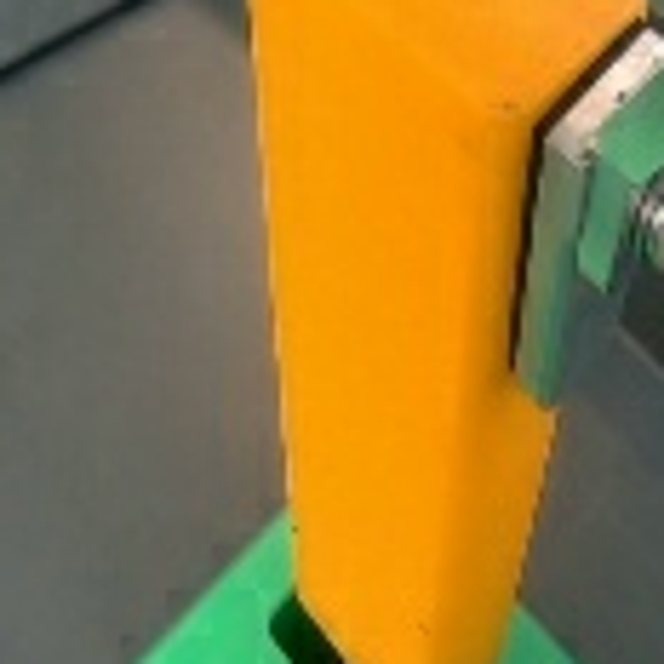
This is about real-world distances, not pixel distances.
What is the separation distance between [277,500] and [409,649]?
0.479 feet

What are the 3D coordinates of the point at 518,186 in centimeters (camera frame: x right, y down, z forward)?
(2.4, -1.4, 11.4)

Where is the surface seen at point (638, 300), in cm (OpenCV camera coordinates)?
(12.5, -0.9, 35.9)

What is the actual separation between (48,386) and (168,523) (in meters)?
0.074

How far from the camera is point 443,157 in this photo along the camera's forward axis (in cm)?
11.6

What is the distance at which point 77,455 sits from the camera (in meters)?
0.347

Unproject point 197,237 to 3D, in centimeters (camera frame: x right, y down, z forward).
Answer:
(-5.9, -3.1, 40.5)

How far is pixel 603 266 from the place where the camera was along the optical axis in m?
0.112

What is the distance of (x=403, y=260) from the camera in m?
0.132

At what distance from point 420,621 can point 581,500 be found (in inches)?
6.48

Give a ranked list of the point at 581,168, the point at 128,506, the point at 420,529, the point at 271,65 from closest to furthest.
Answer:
the point at 581,168 < the point at 271,65 < the point at 420,529 < the point at 128,506

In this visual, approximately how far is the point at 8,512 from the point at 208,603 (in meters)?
0.116

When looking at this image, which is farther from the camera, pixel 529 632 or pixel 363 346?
pixel 529 632

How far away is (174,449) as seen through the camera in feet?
1.137

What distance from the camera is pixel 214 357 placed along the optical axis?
36.9 centimetres

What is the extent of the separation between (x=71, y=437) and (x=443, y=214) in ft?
0.860

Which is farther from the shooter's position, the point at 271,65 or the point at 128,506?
the point at 128,506

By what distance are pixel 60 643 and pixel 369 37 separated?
239 mm

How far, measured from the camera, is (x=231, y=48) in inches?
18.69

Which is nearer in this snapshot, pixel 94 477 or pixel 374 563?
pixel 374 563

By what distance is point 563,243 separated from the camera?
0.114m

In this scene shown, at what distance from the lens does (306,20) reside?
0.416 feet

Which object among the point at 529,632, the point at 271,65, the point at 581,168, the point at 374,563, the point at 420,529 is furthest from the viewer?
the point at 529,632
